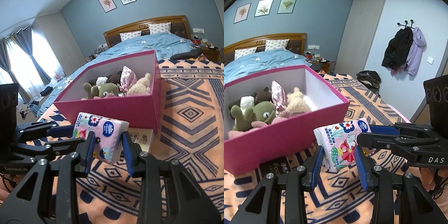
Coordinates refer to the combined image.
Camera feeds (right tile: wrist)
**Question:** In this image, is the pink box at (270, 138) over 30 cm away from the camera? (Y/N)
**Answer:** N

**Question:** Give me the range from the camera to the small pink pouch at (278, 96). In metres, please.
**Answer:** 0.27 m

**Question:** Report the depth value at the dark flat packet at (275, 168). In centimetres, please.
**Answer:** 15 cm

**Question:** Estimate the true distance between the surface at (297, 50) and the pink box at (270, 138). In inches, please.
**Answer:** 80 in

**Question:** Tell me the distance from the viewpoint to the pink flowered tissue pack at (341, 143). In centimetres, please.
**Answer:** 12 cm

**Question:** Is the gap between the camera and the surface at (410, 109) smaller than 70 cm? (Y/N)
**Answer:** N

